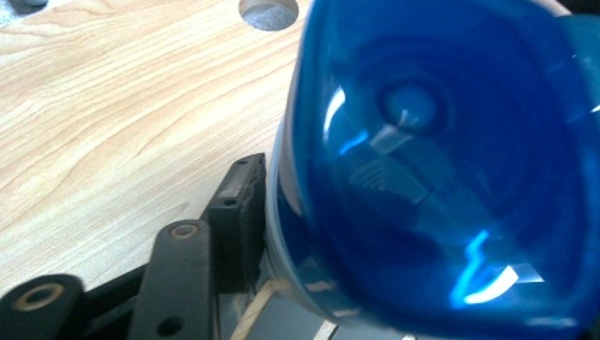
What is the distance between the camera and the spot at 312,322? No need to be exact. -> 7 in, roughly.
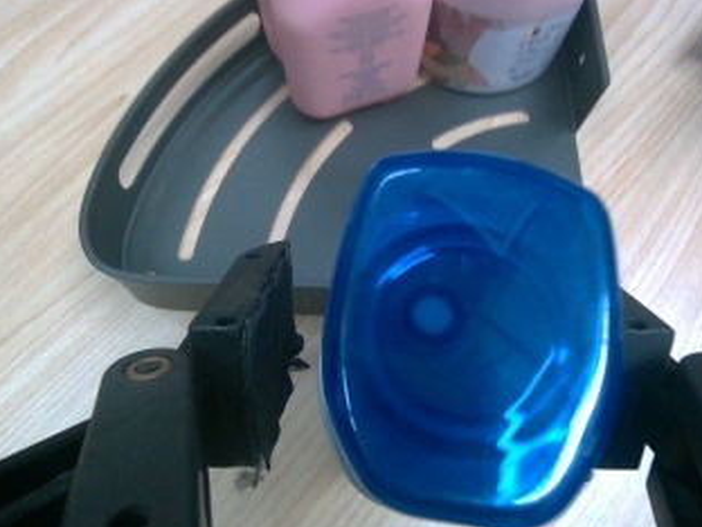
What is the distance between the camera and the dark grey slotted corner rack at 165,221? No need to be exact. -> 9 in, roughly.
